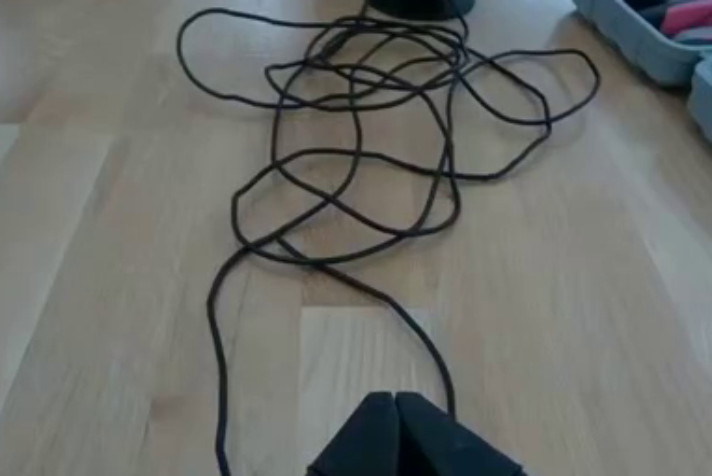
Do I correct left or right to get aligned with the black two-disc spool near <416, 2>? right
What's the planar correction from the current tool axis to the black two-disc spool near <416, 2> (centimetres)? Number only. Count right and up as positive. (3.6, 10.2)
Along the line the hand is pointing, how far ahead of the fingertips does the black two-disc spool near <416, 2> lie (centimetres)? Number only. 30.0
